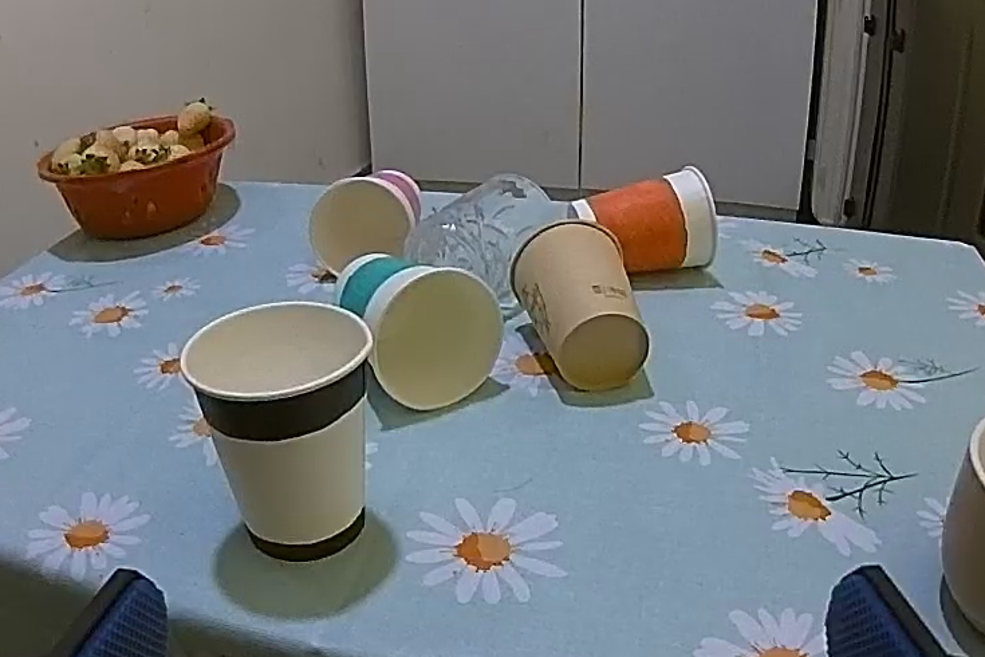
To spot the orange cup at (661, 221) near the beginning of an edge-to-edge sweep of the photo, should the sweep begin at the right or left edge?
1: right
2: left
1: right
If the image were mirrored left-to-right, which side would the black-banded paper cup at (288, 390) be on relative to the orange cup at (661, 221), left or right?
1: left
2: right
2: right
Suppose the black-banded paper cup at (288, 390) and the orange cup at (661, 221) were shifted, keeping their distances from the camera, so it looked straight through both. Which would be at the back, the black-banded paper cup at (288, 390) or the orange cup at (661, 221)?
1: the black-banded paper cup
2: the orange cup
2: the orange cup
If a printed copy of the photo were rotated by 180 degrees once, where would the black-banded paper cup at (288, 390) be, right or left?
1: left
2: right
2: right
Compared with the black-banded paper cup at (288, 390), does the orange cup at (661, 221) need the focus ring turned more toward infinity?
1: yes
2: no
1: yes
